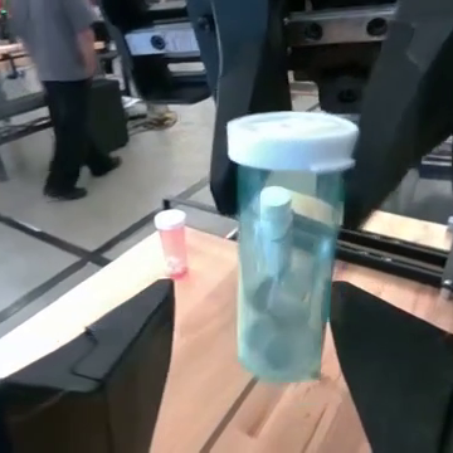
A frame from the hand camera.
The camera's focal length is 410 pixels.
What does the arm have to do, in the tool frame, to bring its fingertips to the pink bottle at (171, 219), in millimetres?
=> left by 58; down by 63; forward by 257
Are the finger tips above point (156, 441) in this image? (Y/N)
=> Y
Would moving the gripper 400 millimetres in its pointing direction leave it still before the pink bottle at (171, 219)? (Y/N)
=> N
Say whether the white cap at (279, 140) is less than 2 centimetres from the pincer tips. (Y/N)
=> N
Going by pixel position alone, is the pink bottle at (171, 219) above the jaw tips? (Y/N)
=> Y
